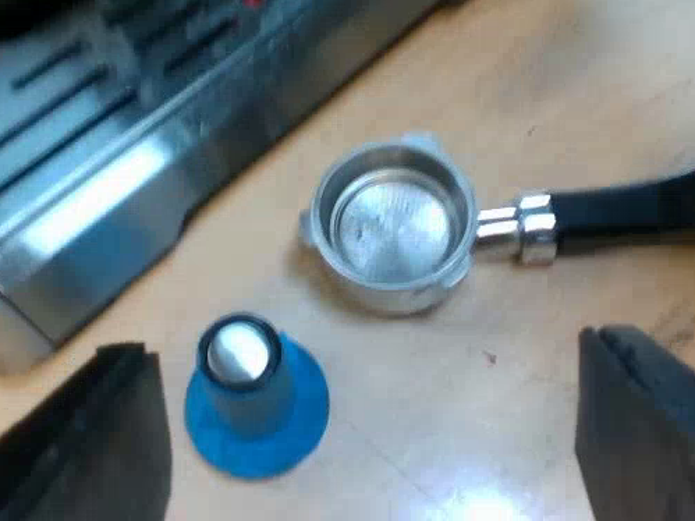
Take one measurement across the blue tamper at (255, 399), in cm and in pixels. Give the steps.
True size ≈ 5.0 cm
Endpoints: (190, 382), (327, 418)
Size in pixels = √((327 − 190)² + (418 − 382)²) = 142 px
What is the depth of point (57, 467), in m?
0.084
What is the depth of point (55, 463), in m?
0.084
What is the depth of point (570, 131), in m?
0.363
